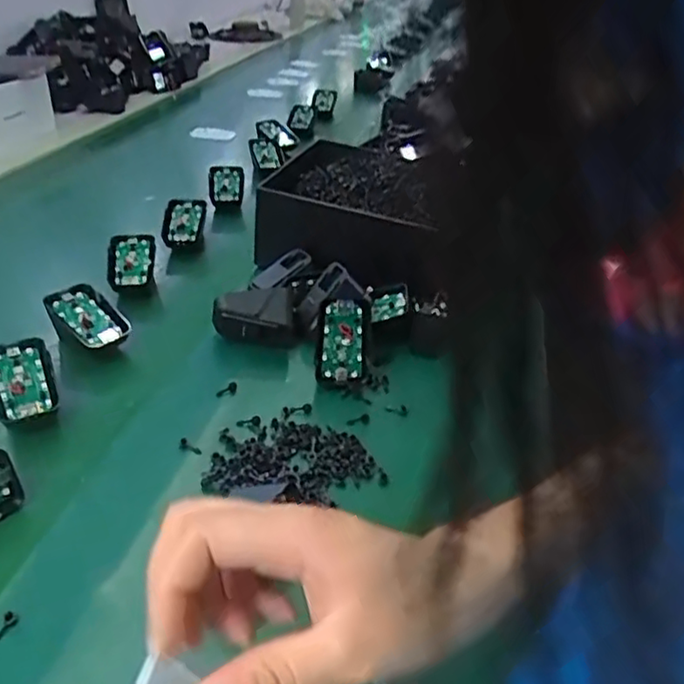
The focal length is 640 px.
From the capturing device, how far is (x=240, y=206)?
0.811m

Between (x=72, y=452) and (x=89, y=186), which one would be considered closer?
(x=72, y=452)

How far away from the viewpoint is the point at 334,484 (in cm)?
43.1

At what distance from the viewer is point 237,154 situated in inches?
46.21

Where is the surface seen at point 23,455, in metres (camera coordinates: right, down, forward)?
(-0.211, 0.075, 0.426)

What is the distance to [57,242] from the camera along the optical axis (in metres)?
0.810

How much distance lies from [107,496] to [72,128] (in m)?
0.854

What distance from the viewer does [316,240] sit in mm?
632

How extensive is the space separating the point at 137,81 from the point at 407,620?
4.043ft

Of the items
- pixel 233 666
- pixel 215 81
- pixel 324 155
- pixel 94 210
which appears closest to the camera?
pixel 233 666

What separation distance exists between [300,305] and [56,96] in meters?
0.729

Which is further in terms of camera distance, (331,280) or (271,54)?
(271,54)

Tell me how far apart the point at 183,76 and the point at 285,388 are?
103.0 cm

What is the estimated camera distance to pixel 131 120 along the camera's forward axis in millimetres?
1105

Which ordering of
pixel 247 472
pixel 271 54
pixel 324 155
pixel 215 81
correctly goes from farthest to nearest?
pixel 271 54 → pixel 215 81 → pixel 324 155 → pixel 247 472

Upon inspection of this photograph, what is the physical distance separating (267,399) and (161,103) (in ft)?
3.045

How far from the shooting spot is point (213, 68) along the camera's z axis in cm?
145.7

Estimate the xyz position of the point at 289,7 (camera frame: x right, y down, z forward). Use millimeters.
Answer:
(-167, -1059, 2039)

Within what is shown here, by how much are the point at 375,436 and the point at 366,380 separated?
0.062 m

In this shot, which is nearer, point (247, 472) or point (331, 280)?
point (247, 472)

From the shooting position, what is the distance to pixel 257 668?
21.1cm

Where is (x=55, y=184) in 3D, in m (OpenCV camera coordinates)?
(-0.367, -0.202, 0.825)

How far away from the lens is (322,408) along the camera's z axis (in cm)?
49.5
